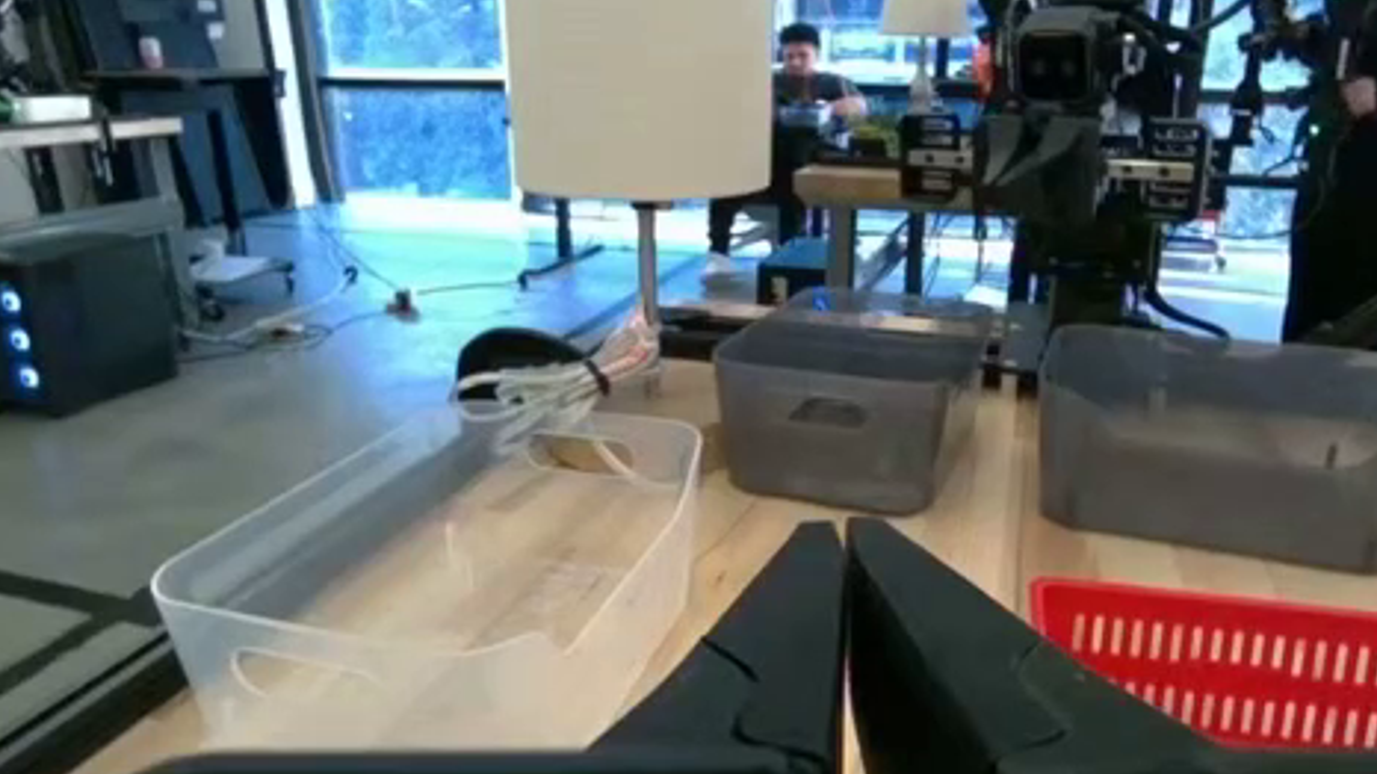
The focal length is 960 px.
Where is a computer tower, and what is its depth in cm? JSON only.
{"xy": [51, 326], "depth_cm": 297.3}
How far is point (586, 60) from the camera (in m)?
0.519
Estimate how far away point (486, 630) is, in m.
0.433
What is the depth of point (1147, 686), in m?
0.353
